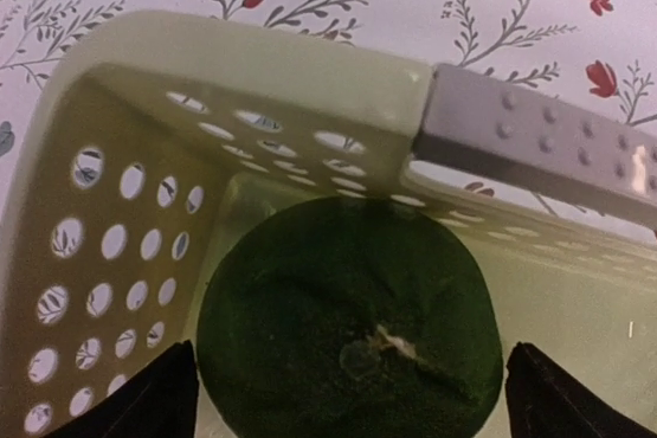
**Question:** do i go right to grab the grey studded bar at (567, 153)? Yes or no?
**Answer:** yes

